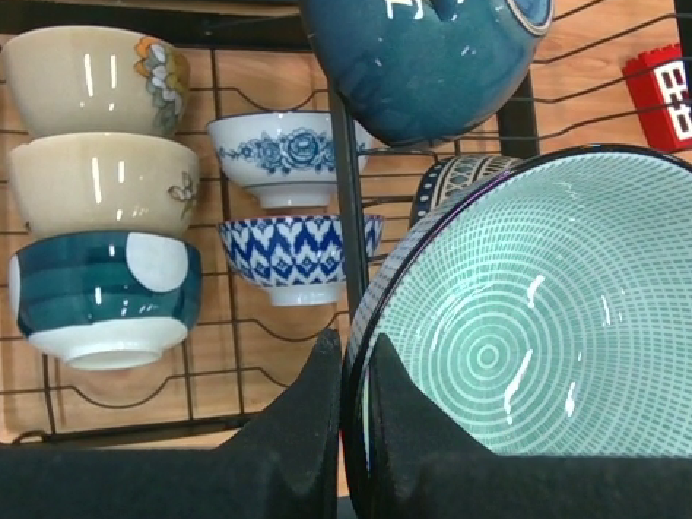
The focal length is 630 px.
<question>Would the teal-banded bowl at (104, 287) make it through a 20 centimetres-wide passage?</question>
<answer>Yes</answer>
